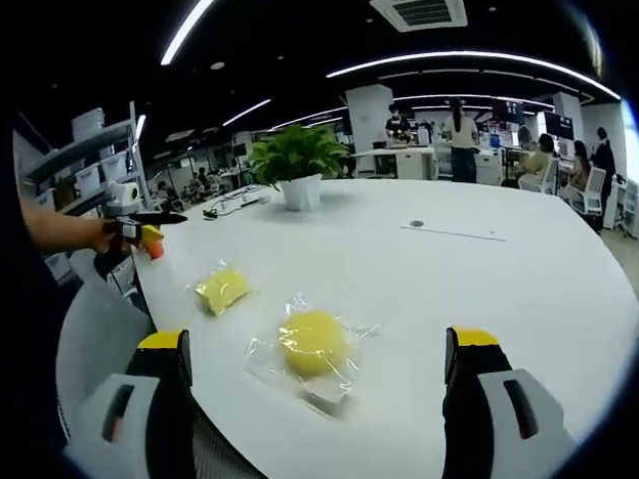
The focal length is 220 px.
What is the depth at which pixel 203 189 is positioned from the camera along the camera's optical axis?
5.317 meters

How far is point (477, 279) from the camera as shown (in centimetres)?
29.6

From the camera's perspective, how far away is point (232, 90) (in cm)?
337.2

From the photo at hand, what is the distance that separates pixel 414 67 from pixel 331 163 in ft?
15.079

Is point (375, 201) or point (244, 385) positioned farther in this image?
point (375, 201)

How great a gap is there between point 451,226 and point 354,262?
0.945ft

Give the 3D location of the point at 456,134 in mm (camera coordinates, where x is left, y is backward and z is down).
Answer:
(-1592, -1918, -1217)

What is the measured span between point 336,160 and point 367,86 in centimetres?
519.5

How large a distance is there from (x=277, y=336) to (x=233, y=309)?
0.116 metres

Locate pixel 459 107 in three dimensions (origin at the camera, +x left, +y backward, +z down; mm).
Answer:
(-1602, -1733, -1500)

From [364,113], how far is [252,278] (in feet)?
18.300

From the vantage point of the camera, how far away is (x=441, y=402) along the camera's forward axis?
0.147 meters

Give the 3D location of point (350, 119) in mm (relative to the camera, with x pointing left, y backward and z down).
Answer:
(-822, -4979, -3148)

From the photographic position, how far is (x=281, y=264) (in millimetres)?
477

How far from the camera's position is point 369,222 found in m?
0.607

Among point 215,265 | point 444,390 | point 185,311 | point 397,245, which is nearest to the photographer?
point 444,390

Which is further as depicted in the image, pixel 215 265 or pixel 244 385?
pixel 215 265

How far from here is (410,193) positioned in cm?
79.9

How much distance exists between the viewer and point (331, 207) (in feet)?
2.609

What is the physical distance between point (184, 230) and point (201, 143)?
559.2cm

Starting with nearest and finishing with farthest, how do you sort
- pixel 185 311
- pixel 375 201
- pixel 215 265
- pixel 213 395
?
pixel 213 395 → pixel 185 311 → pixel 215 265 → pixel 375 201

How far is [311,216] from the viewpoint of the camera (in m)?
0.740

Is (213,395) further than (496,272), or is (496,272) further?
(496,272)
